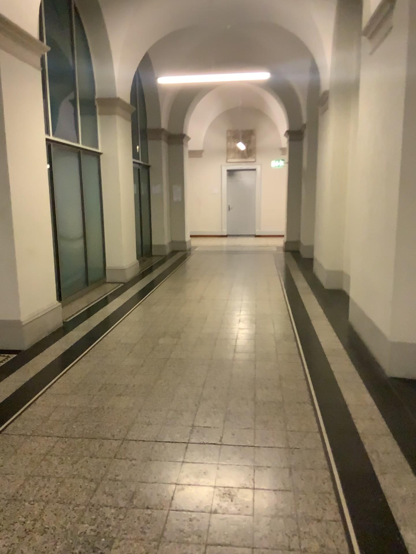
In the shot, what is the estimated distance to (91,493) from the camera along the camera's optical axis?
230 cm

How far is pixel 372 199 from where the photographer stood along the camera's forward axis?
4113 mm

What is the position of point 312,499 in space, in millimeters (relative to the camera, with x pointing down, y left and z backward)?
(1110, -508, -2225)

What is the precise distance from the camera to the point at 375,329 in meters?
4.13

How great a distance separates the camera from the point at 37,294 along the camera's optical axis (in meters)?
4.84

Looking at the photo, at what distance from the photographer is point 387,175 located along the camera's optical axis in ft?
12.3

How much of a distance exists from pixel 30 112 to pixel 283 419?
364 cm

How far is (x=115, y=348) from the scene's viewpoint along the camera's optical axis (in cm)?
444

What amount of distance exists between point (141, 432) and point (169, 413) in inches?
11.7

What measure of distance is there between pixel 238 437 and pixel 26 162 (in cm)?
327

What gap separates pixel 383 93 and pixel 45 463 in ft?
12.1

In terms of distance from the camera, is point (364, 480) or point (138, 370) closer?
point (364, 480)

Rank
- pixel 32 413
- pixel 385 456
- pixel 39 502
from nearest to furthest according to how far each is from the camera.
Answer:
pixel 39 502
pixel 385 456
pixel 32 413

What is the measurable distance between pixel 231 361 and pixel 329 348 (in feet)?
3.15

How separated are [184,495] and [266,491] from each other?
16.2 inches

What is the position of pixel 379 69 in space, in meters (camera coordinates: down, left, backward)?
(-1.71, -1.46, -3.90)

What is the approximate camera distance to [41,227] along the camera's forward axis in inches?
186

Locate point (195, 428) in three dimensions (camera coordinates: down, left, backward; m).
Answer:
(1.00, 0.08, -2.91)

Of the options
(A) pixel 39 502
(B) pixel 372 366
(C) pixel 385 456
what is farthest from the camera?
(B) pixel 372 366

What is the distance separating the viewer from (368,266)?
4215 millimetres

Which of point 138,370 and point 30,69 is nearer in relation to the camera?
point 138,370

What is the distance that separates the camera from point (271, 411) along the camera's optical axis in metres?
3.12
